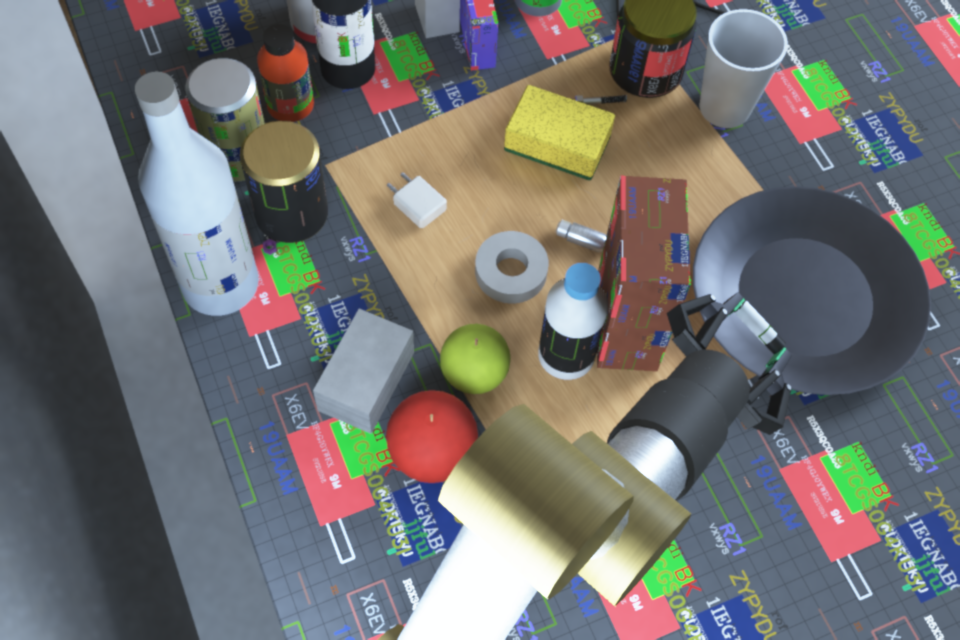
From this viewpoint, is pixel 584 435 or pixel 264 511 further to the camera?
pixel 264 511

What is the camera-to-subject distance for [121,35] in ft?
4.31

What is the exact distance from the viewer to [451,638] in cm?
74.8

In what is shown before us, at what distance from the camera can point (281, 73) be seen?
47.11 inches

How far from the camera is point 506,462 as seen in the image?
680 millimetres

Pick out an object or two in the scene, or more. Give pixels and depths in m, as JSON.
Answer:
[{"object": "cup", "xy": [742, 48], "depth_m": 1.250}, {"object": "jar", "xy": [652, 45], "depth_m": 1.219}]

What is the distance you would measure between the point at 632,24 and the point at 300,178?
1.241ft

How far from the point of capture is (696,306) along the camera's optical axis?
96.0 cm

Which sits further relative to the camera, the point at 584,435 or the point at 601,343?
the point at 601,343

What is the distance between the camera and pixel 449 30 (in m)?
1.32

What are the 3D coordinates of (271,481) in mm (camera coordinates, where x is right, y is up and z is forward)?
(-189, -146, 1080)

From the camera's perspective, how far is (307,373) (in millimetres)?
1131

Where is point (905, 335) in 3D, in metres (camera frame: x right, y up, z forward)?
(0.409, -0.015, 1.148)

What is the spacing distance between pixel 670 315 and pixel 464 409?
0.684 feet

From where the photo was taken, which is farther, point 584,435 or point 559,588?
point 584,435

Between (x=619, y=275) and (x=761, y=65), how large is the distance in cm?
37.9

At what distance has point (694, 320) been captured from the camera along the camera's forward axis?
1169mm

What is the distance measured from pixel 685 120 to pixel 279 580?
2.099 ft
